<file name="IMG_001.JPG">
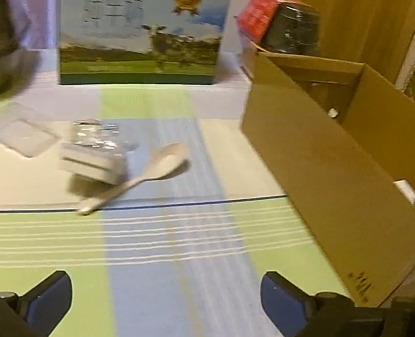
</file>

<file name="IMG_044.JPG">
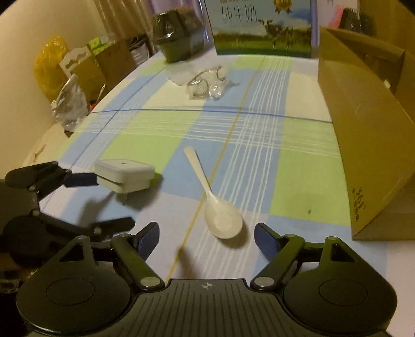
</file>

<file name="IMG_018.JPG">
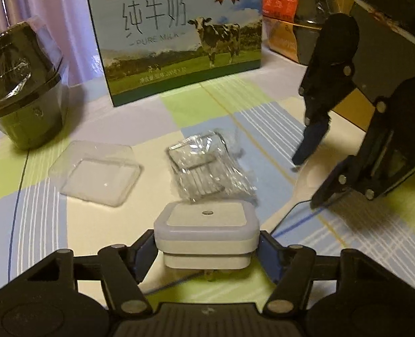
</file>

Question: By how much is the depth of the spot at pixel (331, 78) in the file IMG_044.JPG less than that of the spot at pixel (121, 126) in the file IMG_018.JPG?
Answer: 10.6 centimetres

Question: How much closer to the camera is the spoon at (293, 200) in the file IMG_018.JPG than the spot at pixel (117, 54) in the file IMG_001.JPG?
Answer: 33.7 centimetres

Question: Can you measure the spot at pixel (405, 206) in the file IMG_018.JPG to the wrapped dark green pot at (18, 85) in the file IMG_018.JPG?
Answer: 44.8 centimetres

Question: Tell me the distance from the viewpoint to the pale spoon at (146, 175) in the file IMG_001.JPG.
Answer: 42.1 centimetres

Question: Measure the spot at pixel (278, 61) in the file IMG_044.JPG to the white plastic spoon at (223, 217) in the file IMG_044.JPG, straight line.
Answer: 40.5 centimetres

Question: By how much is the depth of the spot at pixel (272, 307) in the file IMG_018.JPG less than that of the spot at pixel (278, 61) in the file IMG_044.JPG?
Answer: 31.8 centimetres

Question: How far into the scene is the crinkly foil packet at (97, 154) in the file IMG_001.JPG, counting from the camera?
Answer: 35.3 centimetres

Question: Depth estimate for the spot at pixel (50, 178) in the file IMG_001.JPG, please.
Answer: 39.0 centimetres

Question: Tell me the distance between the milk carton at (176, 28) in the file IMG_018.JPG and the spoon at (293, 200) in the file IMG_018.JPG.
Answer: 28.1 centimetres

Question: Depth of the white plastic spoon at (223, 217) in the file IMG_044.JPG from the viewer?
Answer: 18.7 centimetres

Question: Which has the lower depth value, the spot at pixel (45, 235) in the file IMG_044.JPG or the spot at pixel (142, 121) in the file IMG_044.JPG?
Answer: the spot at pixel (45, 235) in the file IMG_044.JPG

